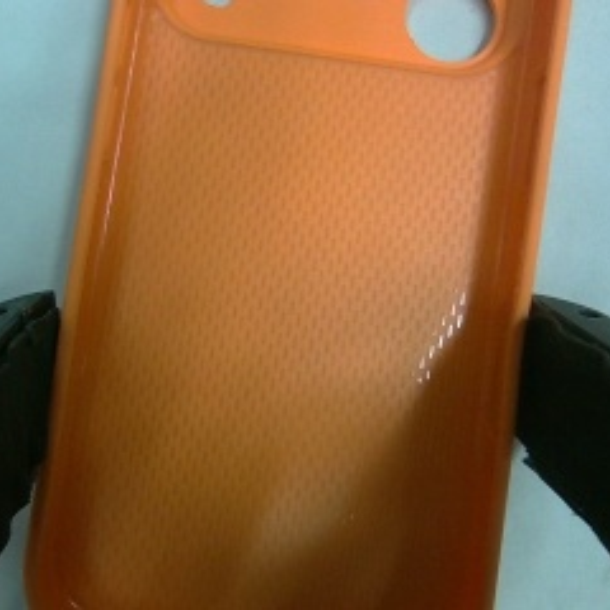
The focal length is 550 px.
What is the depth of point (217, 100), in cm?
9.2
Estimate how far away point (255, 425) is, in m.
0.09
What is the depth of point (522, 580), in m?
0.10
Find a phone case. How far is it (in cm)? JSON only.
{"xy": [291, 316], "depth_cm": 9.0}
